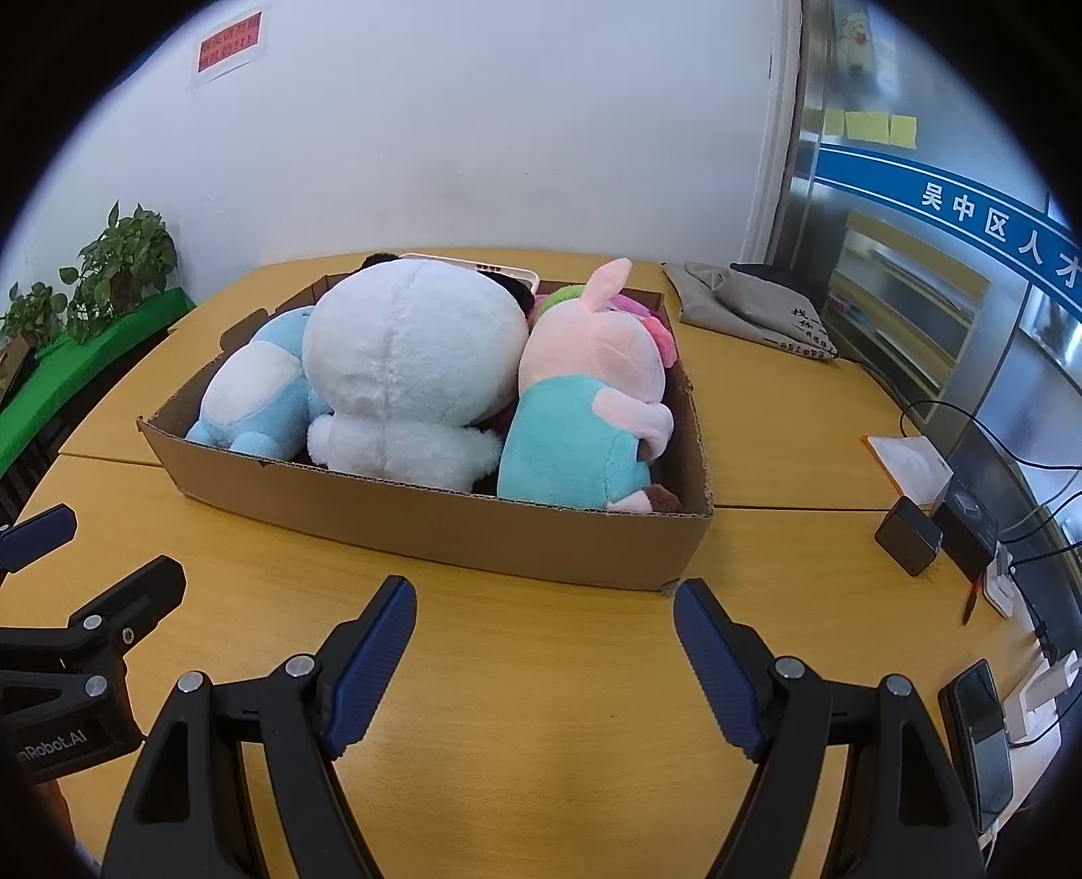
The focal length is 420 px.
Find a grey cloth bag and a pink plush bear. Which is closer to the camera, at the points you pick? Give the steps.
Grey cloth bag: at (723, 300), depth ~ 62.6 cm
Pink plush bear: at (592, 422), depth ~ 21.9 cm
Depths: 21.9 < 62.6
Answer: pink plush bear
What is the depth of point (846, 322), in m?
0.68
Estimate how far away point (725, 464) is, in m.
0.37
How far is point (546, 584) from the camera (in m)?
0.27
